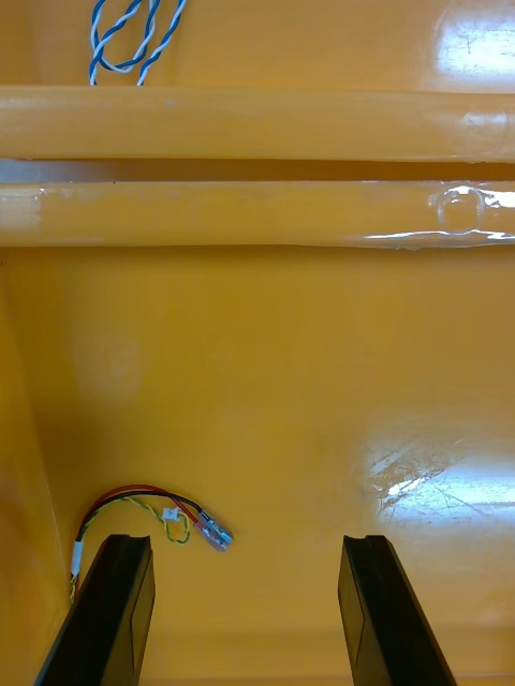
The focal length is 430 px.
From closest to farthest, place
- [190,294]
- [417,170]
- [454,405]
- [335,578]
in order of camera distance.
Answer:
[417,170], [190,294], [454,405], [335,578]

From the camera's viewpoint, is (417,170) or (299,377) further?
(299,377)

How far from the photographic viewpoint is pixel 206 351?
18.6 centimetres

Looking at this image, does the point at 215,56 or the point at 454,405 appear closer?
the point at 215,56

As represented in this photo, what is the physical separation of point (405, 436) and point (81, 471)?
158mm

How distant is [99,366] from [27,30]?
0.126 meters

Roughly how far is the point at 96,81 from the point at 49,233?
82 millimetres

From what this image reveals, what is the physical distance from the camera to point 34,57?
0.484ft

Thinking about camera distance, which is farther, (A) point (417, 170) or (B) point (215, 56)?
(B) point (215, 56)

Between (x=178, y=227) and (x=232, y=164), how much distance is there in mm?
20

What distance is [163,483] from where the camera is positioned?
209 millimetres

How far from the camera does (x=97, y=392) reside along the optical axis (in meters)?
0.192

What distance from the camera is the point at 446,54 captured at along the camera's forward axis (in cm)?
15.0

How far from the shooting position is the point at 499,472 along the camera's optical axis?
0.693 feet

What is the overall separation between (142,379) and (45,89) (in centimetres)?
12.1

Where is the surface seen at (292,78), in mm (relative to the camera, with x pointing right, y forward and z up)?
(16, 151, 95)

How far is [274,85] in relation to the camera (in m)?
0.152

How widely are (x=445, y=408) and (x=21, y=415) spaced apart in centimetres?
19.6

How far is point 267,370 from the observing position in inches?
7.48

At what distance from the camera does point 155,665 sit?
0.253 m

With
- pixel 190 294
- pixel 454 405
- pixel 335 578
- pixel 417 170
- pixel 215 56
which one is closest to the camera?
pixel 417 170

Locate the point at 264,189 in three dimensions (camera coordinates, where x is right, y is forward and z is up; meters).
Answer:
(0.004, 0.102, 0.037)

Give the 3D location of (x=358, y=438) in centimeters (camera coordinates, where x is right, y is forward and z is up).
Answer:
(5.3, 20.3, -4.6)
